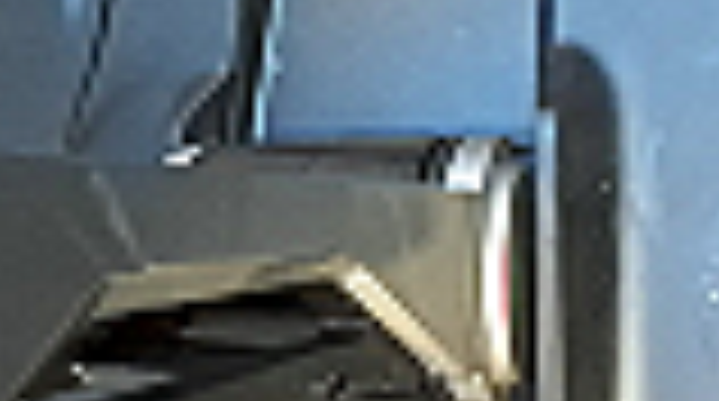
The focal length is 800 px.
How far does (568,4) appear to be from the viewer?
1.346 feet

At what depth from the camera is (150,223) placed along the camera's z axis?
16.9 centimetres

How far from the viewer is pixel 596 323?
0.390 m

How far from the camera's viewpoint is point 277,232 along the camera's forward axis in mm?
216

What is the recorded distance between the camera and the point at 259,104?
49.9cm

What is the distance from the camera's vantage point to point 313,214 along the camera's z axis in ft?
0.764

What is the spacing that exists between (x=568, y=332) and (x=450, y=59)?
168 mm

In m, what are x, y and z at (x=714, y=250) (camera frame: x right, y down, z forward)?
(0.165, 0.023, 0.373)

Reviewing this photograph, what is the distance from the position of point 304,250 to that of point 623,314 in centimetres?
21.8

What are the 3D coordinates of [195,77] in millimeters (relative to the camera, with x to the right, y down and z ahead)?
(-105, -79, 504)

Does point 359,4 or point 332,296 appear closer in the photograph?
point 332,296

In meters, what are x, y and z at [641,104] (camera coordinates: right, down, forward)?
(0.138, -0.047, 0.390)

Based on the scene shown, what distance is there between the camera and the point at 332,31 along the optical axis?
494 millimetres

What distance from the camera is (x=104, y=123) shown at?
0.541 meters

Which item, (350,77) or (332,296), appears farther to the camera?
(350,77)

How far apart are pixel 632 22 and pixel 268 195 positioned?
260mm

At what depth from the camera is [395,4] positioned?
0.482 metres

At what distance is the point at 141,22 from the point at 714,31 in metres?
0.348

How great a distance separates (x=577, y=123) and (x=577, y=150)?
0.014m
